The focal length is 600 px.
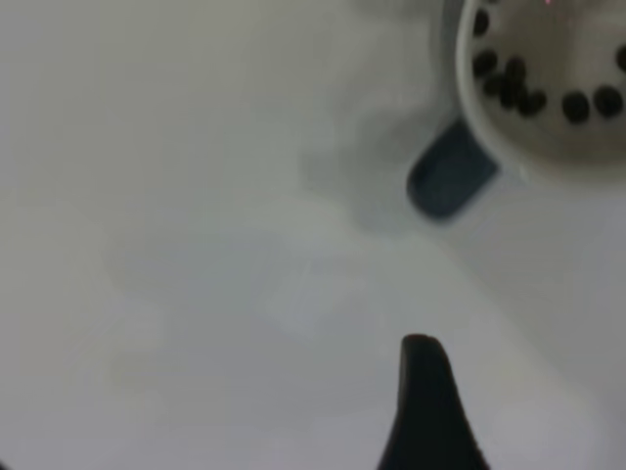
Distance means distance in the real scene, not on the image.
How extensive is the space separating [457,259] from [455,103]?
76 mm

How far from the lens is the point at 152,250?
1.105 ft

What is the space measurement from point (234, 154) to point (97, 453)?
0.780 ft

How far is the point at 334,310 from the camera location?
1.057 feet

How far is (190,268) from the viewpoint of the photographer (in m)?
0.335

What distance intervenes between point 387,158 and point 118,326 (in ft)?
0.635

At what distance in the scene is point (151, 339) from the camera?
35.9 centimetres

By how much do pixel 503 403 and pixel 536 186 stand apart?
0.389 feet

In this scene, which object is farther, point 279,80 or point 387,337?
point 387,337

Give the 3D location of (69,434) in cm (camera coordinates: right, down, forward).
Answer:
(-16.7, 12.9, 40.6)

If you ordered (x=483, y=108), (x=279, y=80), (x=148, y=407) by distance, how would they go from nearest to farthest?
(x=483, y=108), (x=279, y=80), (x=148, y=407)

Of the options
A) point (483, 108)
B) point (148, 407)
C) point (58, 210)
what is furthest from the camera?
point (148, 407)

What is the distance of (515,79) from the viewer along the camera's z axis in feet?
0.852

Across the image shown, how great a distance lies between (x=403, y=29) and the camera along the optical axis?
26.4cm

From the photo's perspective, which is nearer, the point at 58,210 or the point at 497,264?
the point at 497,264

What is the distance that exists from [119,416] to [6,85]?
210mm

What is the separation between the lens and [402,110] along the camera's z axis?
0.276m

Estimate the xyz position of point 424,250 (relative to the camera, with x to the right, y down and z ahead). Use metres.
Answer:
(0.052, 0.004, 0.297)

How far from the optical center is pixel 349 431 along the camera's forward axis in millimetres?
348

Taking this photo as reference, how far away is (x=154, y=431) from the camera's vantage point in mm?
386

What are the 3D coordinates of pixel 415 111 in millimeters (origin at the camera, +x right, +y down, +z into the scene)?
(44, -60, 275)

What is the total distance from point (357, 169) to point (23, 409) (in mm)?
288

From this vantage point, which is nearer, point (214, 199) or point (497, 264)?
point (497, 264)
